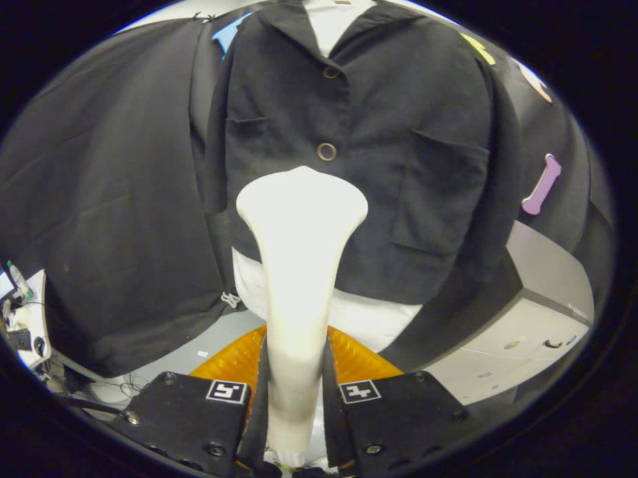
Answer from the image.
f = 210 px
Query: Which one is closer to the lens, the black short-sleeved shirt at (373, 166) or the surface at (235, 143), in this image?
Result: black short-sleeved shirt at (373, 166)
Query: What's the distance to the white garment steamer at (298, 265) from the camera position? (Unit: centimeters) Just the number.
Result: 13
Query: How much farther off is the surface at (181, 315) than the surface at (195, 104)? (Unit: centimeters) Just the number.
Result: 40
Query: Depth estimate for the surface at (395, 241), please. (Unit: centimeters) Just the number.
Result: 23
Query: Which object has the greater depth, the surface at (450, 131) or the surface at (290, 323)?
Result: surface at (450, 131)
